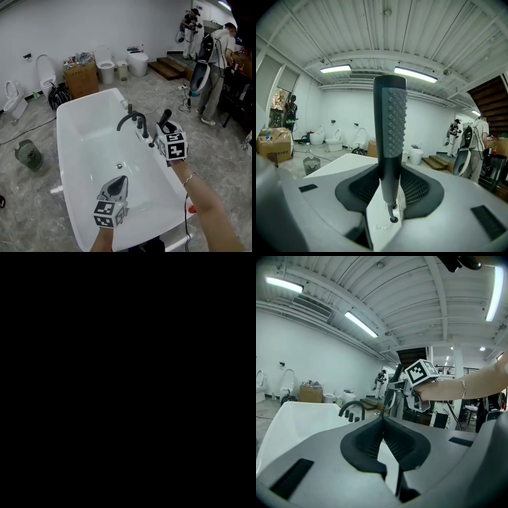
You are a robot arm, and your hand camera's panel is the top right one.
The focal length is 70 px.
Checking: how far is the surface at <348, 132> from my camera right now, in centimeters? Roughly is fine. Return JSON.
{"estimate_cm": 370}
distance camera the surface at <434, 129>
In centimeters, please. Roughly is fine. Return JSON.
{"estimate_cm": 349}
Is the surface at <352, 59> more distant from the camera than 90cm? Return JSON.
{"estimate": true}
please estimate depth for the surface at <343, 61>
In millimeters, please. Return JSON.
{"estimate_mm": 2228}
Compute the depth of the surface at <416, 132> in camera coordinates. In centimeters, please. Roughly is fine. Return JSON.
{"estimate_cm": 353}
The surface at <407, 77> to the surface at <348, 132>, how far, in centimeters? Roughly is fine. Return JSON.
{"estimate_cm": 379}
